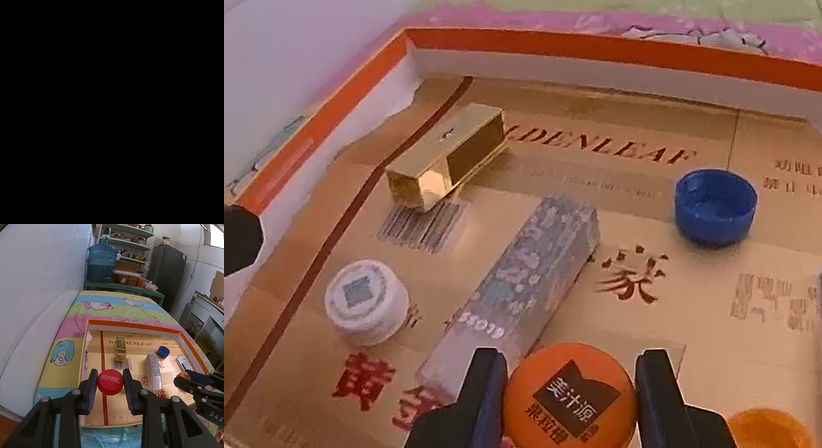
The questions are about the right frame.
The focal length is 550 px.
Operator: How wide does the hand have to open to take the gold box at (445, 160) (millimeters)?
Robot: 27 mm
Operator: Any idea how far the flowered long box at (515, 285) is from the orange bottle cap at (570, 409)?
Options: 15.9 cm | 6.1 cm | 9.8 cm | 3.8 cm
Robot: 6.1 cm
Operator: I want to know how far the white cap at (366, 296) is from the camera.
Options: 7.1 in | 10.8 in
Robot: 7.1 in
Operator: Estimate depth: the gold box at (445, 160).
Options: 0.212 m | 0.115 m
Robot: 0.212 m
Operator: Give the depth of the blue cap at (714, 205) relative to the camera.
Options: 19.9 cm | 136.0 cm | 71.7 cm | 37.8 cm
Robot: 19.9 cm
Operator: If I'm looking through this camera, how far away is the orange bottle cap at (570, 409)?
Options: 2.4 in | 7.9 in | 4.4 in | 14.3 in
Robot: 4.4 in
